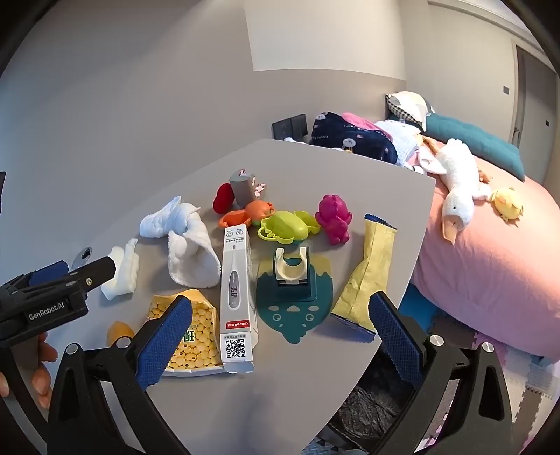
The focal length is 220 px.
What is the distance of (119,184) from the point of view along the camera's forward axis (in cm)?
34.9

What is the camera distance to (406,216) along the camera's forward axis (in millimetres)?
284

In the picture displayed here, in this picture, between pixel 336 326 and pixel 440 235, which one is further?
pixel 440 235

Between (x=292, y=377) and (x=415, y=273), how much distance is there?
2.878 ft

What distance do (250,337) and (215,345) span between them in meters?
0.035

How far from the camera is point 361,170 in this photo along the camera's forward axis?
39.8cm

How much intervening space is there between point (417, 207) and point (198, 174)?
1.528 feet

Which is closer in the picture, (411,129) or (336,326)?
(336,326)

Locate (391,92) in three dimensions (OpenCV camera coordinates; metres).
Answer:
(1.019, -1.310, 1.447)

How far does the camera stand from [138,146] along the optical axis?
13.83 inches

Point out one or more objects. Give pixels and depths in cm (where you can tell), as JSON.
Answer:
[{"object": "holder", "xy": [292, 297], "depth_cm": 20.6}, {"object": "white thermometer box", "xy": [237, 297], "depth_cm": 18.8}, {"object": "yellow packet", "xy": [370, 277], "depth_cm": 19.3}, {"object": "pink bed", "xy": [490, 273]}, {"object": "carton", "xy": [189, 336]}, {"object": "black bag", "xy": [370, 409], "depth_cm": 57.1}]

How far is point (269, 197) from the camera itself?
354mm

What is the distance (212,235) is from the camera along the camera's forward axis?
0.299 m

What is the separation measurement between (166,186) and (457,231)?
0.955 meters

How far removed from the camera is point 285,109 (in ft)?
2.072

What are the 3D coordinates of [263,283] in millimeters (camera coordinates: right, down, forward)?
(-18, 52, 229)

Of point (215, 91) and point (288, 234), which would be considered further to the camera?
point (215, 91)

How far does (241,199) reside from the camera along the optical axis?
0.315 m
